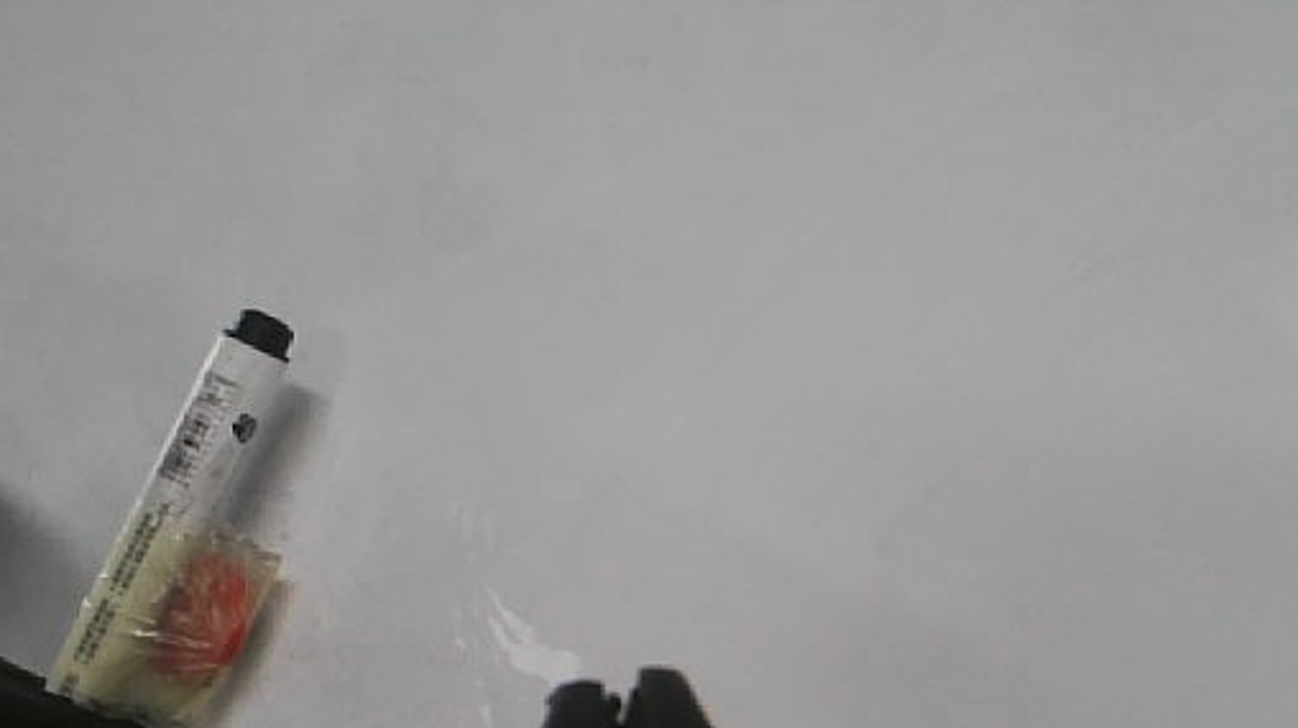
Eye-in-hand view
Query: So how far away from us is the pen in this picture? Roughly is fine. Don't use digits.
Result: two hundred ninety-six millimetres
Query: In the real world, how long is the pen? Roughly is fine. Don't use digits.
Result: ninety-six millimetres
Query: open gripper how much for the pen? Roughly is fine. Don't use digits.
Result: seventeen millimetres
